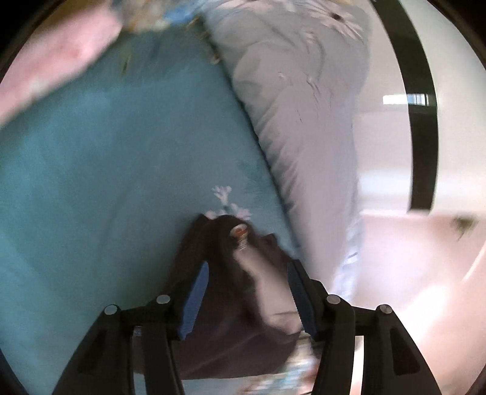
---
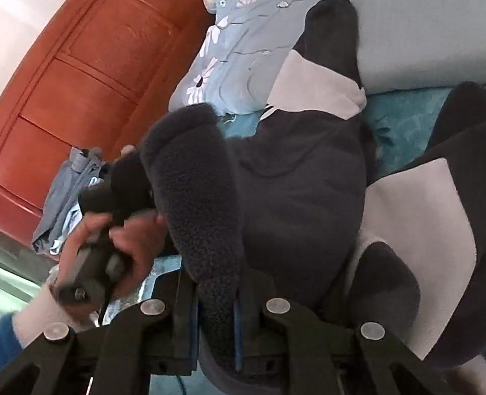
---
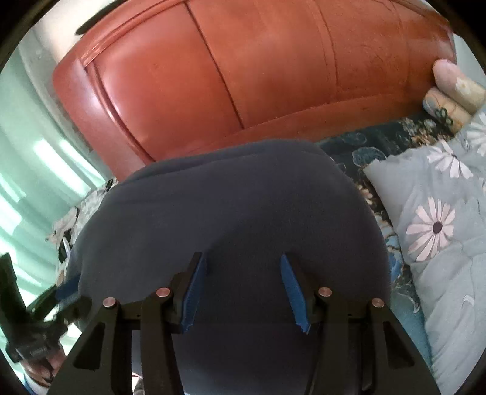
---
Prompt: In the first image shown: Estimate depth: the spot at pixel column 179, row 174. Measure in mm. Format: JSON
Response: {"value_mm": 212}

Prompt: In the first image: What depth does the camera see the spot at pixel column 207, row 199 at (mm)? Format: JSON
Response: {"value_mm": 245}

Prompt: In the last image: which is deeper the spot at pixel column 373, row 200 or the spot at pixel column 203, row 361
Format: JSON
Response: {"value": "spot at pixel column 373, row 200"}

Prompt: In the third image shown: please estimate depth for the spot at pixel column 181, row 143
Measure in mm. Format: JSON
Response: {"value_mm": 457}

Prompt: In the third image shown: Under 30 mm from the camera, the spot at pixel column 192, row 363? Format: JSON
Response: {"value": false}

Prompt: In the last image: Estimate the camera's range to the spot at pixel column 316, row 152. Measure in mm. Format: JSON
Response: {"value_mm": 153}

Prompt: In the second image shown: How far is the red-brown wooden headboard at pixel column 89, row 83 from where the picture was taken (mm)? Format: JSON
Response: {"value_mm": 1008}

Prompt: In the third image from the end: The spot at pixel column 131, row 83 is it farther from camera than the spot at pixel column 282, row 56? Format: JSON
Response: {"value": false}

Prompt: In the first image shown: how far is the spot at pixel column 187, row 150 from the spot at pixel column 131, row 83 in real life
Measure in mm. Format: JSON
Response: {"value_mm": 118}

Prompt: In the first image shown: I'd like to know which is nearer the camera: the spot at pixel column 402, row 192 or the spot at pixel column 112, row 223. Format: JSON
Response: {"value": "spot at pixel column 112, row 223"}

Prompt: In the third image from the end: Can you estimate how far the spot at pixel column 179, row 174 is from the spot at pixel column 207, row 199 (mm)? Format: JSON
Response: {"value_mm": 52}

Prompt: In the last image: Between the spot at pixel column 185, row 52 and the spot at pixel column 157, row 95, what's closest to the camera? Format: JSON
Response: {"value": "spot at pixel column 185, row 52"}

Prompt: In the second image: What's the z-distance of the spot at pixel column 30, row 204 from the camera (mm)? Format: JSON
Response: {"value_mm": 951}

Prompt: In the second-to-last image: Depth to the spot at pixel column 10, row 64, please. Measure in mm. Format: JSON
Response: {"value_mm": 944}

